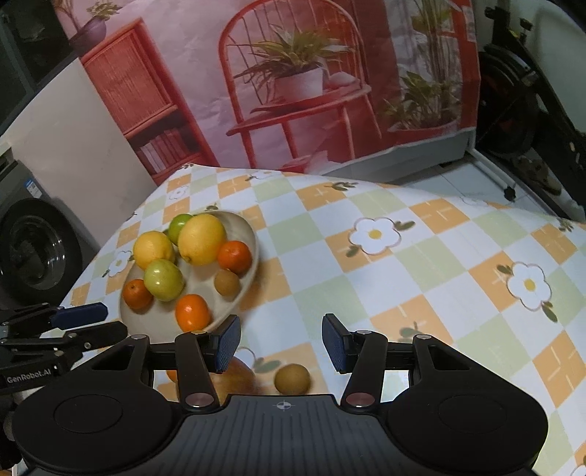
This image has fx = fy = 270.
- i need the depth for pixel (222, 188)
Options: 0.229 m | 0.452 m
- 0.452 m
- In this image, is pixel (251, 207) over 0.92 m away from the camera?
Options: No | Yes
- No
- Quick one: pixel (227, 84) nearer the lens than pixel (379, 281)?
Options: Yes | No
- No
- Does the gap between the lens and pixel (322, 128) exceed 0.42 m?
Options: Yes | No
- Yes
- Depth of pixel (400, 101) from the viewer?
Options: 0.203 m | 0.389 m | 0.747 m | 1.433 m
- 0.747 m
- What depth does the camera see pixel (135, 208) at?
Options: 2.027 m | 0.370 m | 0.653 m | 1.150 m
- 1.150 m
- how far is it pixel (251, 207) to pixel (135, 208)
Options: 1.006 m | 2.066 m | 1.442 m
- 1.006 m
